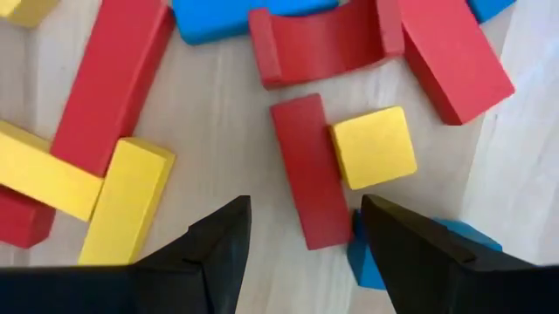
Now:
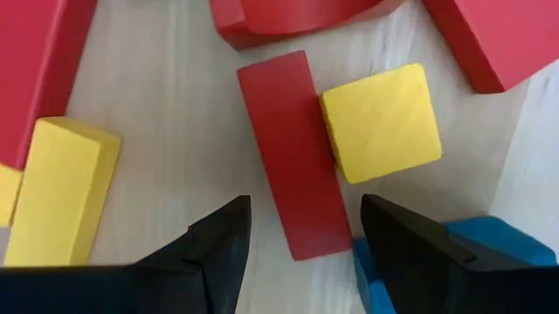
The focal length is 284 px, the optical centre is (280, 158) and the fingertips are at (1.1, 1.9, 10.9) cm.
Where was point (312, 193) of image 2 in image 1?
[323, 196]
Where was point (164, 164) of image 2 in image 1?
[208, 175]
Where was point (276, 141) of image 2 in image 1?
[296, 158]
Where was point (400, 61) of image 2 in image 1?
[388, 101]
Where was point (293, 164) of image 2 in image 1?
[308, 174]
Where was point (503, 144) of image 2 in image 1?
[466, 162]
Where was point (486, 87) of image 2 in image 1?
[451, 121]
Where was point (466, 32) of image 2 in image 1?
[435, 83]
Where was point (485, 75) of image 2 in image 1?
[449, 112]
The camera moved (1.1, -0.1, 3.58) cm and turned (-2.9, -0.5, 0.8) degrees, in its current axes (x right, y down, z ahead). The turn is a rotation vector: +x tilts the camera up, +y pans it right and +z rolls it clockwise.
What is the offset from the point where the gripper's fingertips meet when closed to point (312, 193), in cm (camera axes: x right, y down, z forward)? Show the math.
In image 1: (323, 196)
Lens distortion: small
Corrected for the turn = (323, 196) rotated by (2.9, 0.5, -0.8) degrees = (326, 181)
Disparity in x = 326 − 312 = 14 px
Pixels from centre = 326 − 280 = 46 px
Depth = (focal length × move right − pixels from centre × move ahead) / disparity = (284 × 1.1 − 46 × 3.58) / 14 = (312.4 − 164.68) / 14 = 147.72 / 14 = 10.6 cm
Right of the camera = (x − centre x) × depth / focal length = (312 − 280) × 10.6 / 284 = 1.2 cm
Down from the camera = (y − centre y) × depth / focal length = (193 − 158) × 10.6 / 284 = 1.3 cm
From the fingertips = (right, down, depth) − fingertips = (1.2, 1.3, 10.6) − (1.1, 1.9, 10.9) = (0.1, -0.6, -0.3) cm
Between the fingers? yes
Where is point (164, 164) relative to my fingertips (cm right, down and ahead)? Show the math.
In image 1: (208, 175)
Lens distortion: small
Corrected for the turn = (208, 175) rotated by (2.9, 0.5, -0.8) degrees = (211, 162)
Disparity in x = 211 − 164 = 47 px
Pixels from centre = 211 − 280 = -69 px
Depth = (focal length × move right − pixels from centre × move ahead) / disparity = (284 × 1.1 − (-69) × 3.58) / 47 = (312.4 − (-247.02)) / 47 = 559.42 / 47 = 11.9 cm
Right of the camera = (x − centre x) × depth / focal length = (164 − 280) × 11.9 / 284 = -4.9 cm
Down from the camera = (y − centre y) × depth / focal length = (164 − 158) × 11.9 / 284 = 0.3 cm
From the fingertips = (right, down, depth) − fingertips = (-4.9, 0.3, 11.9) − (1.1, 1.9, 10.9) = (-6.0, -1.6, 1.0) cm
Between the fingers? no
